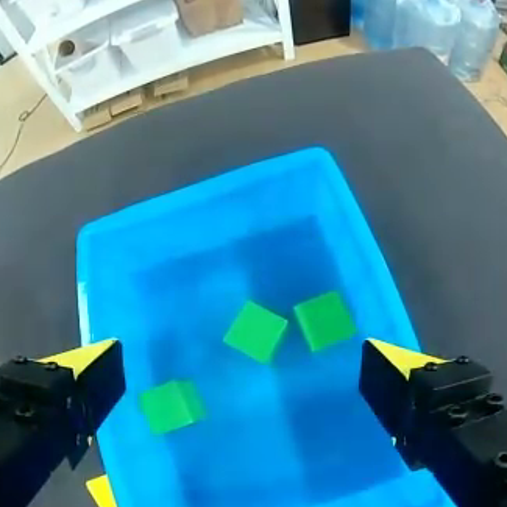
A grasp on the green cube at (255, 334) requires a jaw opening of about 1 inch.
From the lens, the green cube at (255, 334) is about 7 inches away.
